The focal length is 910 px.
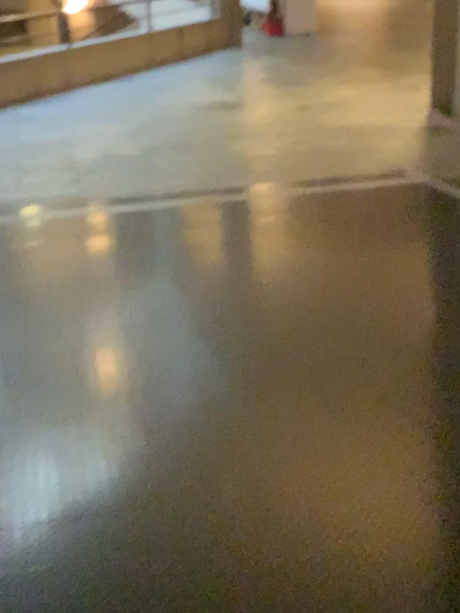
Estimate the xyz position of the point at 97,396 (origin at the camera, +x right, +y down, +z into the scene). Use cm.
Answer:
(-48, 32, 333)

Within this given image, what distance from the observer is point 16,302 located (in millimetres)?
4265

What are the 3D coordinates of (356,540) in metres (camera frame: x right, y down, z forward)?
(0.33, 0.60, 2.44)

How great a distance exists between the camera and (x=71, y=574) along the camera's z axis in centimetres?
237

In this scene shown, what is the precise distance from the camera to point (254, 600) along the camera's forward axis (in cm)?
225

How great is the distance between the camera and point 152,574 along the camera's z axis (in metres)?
2.36

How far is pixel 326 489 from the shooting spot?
105 inches

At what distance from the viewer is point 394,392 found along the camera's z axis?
324 cm

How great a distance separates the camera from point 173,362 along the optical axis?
11.8 ft

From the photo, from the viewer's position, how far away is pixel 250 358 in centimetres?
357

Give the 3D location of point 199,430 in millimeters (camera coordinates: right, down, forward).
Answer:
(-101, 403, 3055)

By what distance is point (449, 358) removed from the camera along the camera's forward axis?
11.4ft
